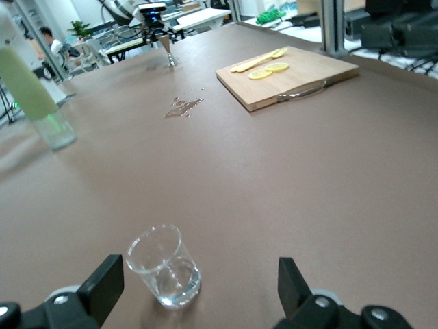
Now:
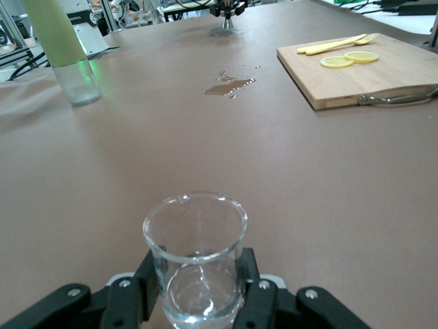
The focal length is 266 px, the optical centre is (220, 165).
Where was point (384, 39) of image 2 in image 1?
[293, 50]
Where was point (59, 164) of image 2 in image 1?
[62, 193]
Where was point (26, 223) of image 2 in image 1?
[54, 236]
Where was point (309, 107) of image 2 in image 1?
[245, 111]
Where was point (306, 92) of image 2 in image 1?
[242, 100]
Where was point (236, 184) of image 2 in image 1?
[203, 171]
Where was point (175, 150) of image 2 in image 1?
[153, 162]
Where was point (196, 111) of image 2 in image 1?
[162, 131]
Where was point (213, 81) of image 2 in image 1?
[170, 107]
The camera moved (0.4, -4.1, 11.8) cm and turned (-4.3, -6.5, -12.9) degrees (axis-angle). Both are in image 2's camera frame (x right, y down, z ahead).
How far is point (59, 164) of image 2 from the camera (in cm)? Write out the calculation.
Match in image 1: (62, 193)
Lens distortion: small
Corrected for the turn = (62, 193) rotated by (4.3, 6.5, 12.9) degrees = (100, 141)
Disparity in x = 100 - 59 = 41 px
Pixels from centre = 100 - 220 = -120 px
Depth = (focal length * move right - pixels from centre * move ahead) / disparity = (266 * 0.4 - (-120) * 11.8) / 41 = (106.4 - (-1416)) / 41 = 1522.4 / 41 = 37.1 cm
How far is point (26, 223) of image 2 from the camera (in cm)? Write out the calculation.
Match in image 1: (54, 236)
Lens distortion: small
Corrected for the turn = (54, 236) rotated by (4.3, 6.5, 12.9) degrees = (86, 179)
Disparity in x = 86 - 26 = 60 px
Pixels from centre = 86 - 220 = -134 px
Depth = (focal length * move right - pixels from centre * move ahead) / disparity = (266 * 0.4 - (-134) * 11.8) / 60 = (106.4 - (-1581.2)) / 60 = 1687.6 / 60 = 28.1 cm
